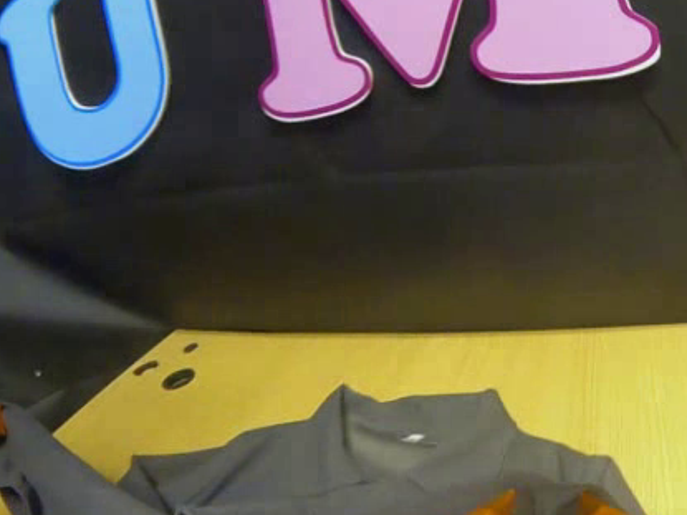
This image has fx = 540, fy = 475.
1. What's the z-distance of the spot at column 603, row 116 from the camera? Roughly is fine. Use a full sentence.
The distance from the camera to the spot at column 603, row 116 is 38 cm.
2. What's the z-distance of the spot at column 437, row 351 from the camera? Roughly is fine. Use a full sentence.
The distance from the camera to the spot at column 437, row 351 is 59 cm.
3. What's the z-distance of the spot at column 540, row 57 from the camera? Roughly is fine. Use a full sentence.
The distance from the camera to the spot at column 540, row 57 is 37 cm.
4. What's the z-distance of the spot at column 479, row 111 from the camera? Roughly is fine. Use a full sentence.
The distance from the camera to the spot at column 479, row 111 is 42 cm.
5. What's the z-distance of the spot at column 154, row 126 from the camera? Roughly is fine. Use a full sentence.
The distance from the camera to the spot at column 154, row 126 is 56 cm.
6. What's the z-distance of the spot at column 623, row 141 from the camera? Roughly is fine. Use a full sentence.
The distance from the camera to the spot at column 623, row 141 is 39 cm.
